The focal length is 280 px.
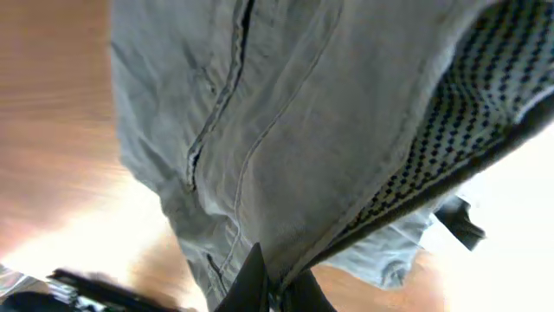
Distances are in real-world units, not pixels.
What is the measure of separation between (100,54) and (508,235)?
38.7 centimetres

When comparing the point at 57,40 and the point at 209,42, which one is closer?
the point at 209,42

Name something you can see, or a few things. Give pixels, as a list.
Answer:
- grey cloth [286, 113]

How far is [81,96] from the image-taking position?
0.324 meters

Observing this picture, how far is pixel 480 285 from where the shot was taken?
0.219 metres

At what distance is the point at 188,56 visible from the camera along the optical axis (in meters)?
0.212

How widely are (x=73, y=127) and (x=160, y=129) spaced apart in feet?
0.649

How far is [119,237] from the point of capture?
0.421m

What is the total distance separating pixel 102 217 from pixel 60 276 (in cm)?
30.6

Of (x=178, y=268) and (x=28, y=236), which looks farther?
(x=28, y=236)

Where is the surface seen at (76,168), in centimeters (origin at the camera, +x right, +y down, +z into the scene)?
(-27.9, 1.9, 39.3)

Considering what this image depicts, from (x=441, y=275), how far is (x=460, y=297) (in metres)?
0.026

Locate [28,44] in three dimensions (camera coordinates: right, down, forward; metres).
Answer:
(-0.286, -0.129, 0.325)

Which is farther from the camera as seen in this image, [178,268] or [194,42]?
[178,268]

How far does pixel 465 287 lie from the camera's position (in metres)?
0.225

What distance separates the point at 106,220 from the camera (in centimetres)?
41.8

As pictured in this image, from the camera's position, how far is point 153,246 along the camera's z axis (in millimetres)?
393

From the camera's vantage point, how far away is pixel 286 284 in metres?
0.066
